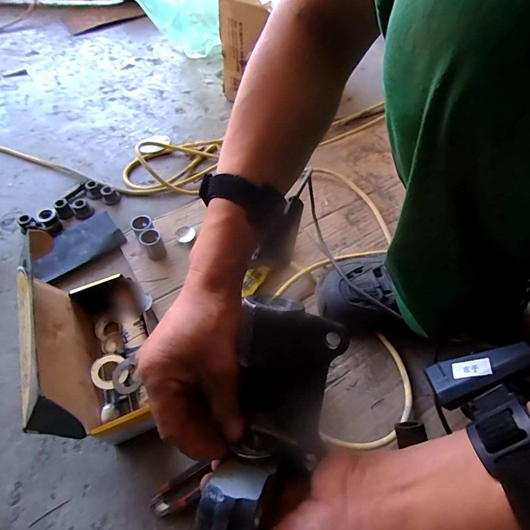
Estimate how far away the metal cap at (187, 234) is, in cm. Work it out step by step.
Edges: (174, 235), (196, 235)
Physical size ≈ 3.3 cm
Apparent size = 196 - 174 = 22 px
Focal length ≈ 360 px
Depth = focal length × physical size / apparent size = 360 × 3.3 / 22 = 54.0 cm
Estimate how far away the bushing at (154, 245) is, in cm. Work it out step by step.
Edges: (145, 230), (161, 260)
Physical size ≈ 4.9 cm
Apparent size = √((161 - 145)² + (260 - 230)²) = 34 px
Depth = focal length × physical size / apparent size = 360 × 4.9 / 34 = 51.9 cm
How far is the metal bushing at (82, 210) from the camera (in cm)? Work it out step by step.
Edges: (74, 200), (89, 217)
Physical size ≈ 3.6 cm
Apparent size = √((89 - 74)² + (217 - 200)²) = 23 px
Depth = focal length × physical size / apparent size = 360 × 3.6 / 23 = 56.3 cm
